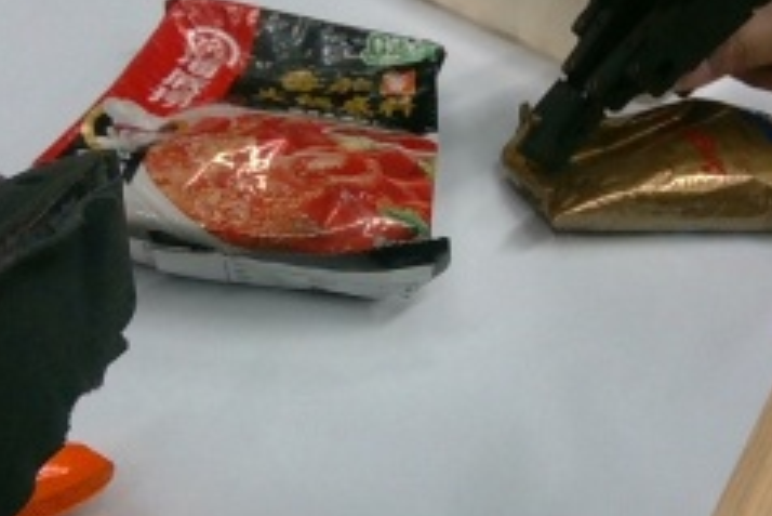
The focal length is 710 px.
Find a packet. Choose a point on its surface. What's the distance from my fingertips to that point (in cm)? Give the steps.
Where the fingertips would meet: at (469, 203), depth ≈ 11.4 cm
Packet: at (264, 115), depth ≈ 27.9 cm
Forward = object depth - fingertip depth = 27.9 - 11.4 = 16.5 cm
Right of the fingertips ≈ -6.7 cm
Down from the fingertips ≈ -2.4 cm
Distance = √(forward² + right² + down²) = √(16.5² + (-6.7)² + (-2.4)²) = 18.0 cm
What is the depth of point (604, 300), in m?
0.276
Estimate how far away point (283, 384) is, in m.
0.217
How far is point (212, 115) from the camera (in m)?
0.276
